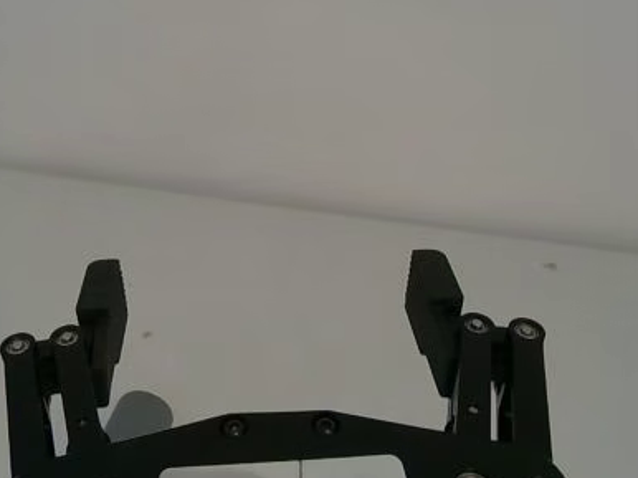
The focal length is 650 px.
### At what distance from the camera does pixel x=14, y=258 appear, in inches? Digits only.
18.0

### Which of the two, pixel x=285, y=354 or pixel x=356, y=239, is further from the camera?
pixel x=356, y=239

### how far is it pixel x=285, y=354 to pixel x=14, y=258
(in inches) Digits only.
8.5

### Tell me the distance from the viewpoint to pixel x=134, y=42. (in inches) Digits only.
19.5

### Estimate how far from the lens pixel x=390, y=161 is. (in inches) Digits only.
21.2

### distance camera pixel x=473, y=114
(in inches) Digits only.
20.0

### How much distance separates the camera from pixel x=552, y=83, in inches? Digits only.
19.2

